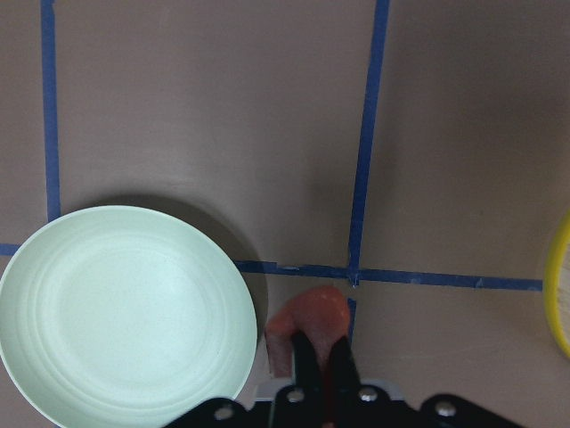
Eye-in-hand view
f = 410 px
Determine the distance from the point at 61,169 to the plate at 117,312. Use inches. No need to be exact. -> Around 5 inches.
Determine the distance from the point at 491,141 to the point at 445,307. Use inches. No need to be exact. -> Around 6 inches.
Determine the distance from the point at 406,234 to the point at 216,48. Use inches. No need to be exact. -> Around 8 inches.
Determine the distance from the point at 400,307 to the point at 262,138. Use inches. No need to be exact. -> Around 7 inches.
Please tell me the depth of the plate at 117,312 as seen from the camera. Use inches. No need to be exact. -> Somewhere near 13 inches.
What's the camera depth reading for the point at 491,141, in inches? No need to be exact. -> 13 inches, roughly.
